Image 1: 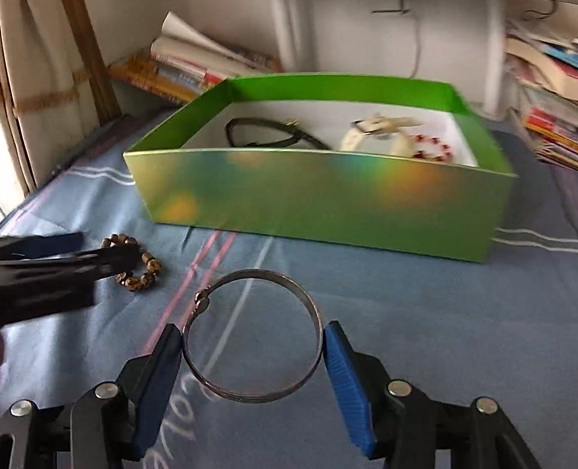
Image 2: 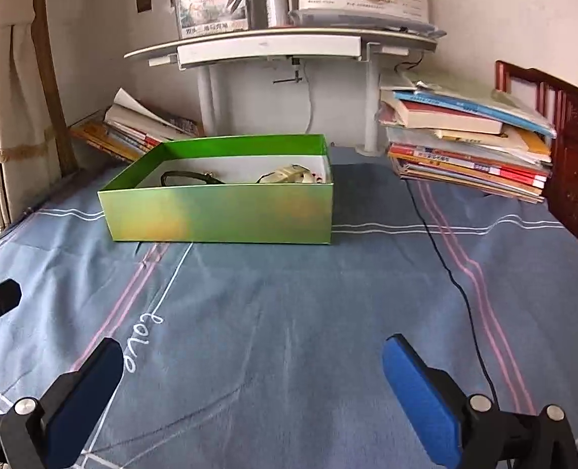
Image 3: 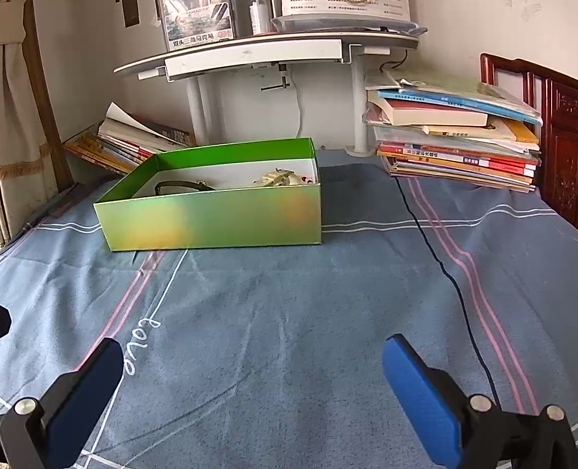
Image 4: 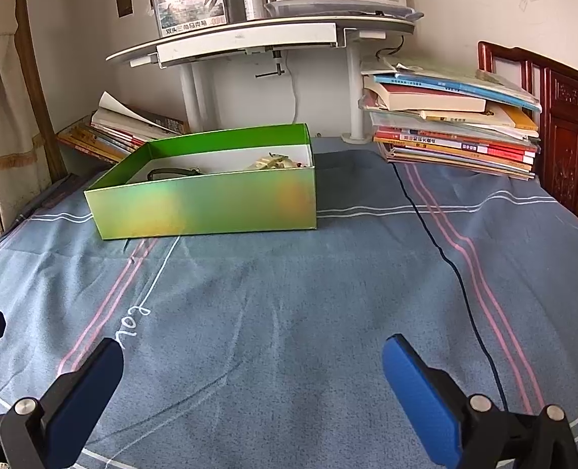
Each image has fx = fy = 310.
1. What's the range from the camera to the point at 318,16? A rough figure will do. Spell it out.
thirty-four centimetres
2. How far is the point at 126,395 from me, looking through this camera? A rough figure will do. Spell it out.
eighteen centimetres
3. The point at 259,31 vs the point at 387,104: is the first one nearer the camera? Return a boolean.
true
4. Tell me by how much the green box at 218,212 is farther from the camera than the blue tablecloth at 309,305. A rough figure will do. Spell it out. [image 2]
six centimetres
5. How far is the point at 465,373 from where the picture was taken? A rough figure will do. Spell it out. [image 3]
nineteen centimetres
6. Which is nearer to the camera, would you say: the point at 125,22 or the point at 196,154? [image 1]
the point at 196,154
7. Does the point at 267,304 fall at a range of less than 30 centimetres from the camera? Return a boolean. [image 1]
true
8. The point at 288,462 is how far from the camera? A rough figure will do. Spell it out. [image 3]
fifteen centimetres
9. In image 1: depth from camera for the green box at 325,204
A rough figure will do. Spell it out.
twenty centimetres
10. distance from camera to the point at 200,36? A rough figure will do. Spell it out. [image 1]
thirty-seven centimetres
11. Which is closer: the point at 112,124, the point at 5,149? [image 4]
the point at 5,149
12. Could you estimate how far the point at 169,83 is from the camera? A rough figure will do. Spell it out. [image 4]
sixty-four centimetres
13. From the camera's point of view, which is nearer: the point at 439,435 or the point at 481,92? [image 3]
the point at 439,435
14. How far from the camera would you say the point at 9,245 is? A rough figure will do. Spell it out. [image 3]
forty-one centimetres
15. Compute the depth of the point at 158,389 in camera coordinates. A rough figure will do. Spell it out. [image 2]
nineteen centimetres
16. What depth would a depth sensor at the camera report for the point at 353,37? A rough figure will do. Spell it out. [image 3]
thirty-five centimetres
